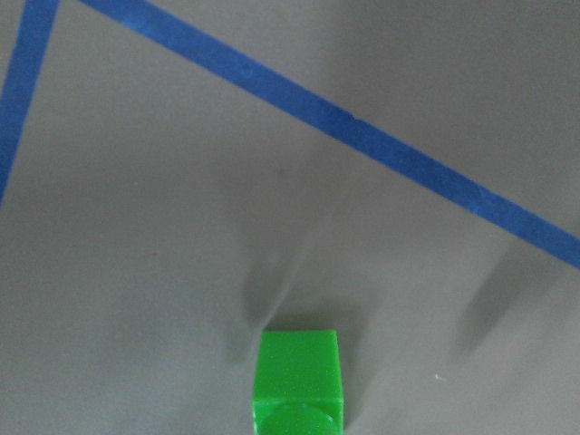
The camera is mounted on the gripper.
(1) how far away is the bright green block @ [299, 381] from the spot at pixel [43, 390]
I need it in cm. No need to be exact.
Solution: 12 cm.
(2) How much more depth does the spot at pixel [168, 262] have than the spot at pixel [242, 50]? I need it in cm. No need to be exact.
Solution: 3 cm.
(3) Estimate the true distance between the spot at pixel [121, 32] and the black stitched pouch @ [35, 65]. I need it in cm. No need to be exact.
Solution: This image doesn't seem to have a black stitched pouch in it.
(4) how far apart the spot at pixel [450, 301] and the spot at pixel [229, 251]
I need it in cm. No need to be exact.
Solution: 9 cm.
